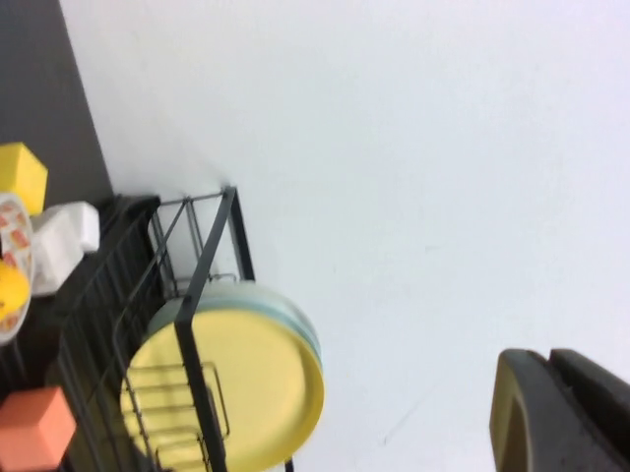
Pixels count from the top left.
The spot at pixel (126, 417) to the rack located at (212, 256), how far, in meters? approximately 0.184 m
depth from camera for the rack located at (212, 256)
Answer in meters. approximately 0.509 m
distance from camera to the spot at pixel (308, 64), in meters? approximately 0.643 m
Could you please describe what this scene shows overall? A black wire rack stands against a plain, bright white background, with a round yellow item and a pale greenish one in it. To the left are several colourful objects, including yellow, white and orange-red block-like items, beside a dark grey area. A dark, blurry shape is visible at the lower right edge.
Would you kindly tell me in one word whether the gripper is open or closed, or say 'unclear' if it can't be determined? Unclear
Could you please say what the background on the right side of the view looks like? A plain, bright white surface
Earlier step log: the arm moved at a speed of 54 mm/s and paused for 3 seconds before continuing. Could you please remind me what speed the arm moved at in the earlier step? 54 mm/s
